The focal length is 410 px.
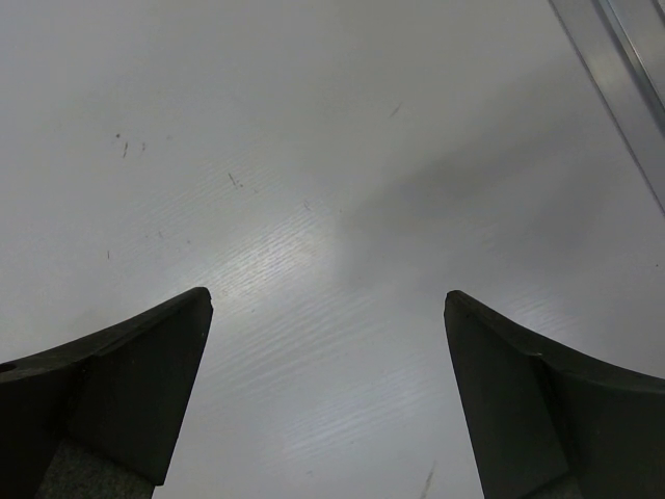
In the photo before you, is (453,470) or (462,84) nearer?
(462,84)

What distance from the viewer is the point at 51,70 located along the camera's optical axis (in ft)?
0.972

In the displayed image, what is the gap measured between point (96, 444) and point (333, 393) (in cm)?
23.2

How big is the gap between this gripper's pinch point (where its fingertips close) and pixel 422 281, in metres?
0.145

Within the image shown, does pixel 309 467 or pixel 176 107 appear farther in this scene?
pixel 309 467

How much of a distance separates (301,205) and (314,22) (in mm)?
121

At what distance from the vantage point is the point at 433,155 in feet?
0.882

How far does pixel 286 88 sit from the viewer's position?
10.86 inches

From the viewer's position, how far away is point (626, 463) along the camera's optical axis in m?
0.058

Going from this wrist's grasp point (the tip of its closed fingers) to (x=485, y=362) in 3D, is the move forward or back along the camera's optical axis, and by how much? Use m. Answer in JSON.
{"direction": "back", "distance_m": 0.043}

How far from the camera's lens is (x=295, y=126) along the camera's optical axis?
0.913 ft

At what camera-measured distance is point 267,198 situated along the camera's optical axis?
287mm

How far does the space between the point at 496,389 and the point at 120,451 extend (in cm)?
8.9

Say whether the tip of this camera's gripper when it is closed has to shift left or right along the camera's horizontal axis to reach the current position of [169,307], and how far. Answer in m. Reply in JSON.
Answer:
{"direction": "left", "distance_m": 0.045}

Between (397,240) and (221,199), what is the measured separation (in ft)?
0.420

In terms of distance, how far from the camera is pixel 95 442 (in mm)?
82

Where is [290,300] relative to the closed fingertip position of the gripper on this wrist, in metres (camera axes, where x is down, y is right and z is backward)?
(0.020, -0.031, -0.146)

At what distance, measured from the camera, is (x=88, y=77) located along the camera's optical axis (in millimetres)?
293

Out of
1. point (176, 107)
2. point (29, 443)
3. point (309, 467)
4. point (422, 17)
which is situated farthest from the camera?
point (309, 467)

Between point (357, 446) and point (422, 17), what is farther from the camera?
point (357, 446)

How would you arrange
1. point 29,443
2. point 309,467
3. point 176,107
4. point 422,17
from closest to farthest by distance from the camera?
1. point 29,443
2. point 422,17
3. point 176,107
4. point 309,467

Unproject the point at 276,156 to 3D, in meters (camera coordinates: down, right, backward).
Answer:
(-0.062, -0.045, -0.283)

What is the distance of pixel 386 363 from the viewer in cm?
29.1

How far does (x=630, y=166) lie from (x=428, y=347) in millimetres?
174

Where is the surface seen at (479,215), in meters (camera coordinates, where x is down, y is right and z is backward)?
(-0.020, 0.091, -0.270)

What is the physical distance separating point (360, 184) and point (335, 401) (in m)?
0.159

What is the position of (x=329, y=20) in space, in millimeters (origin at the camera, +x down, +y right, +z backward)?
(-149, -8, -266)
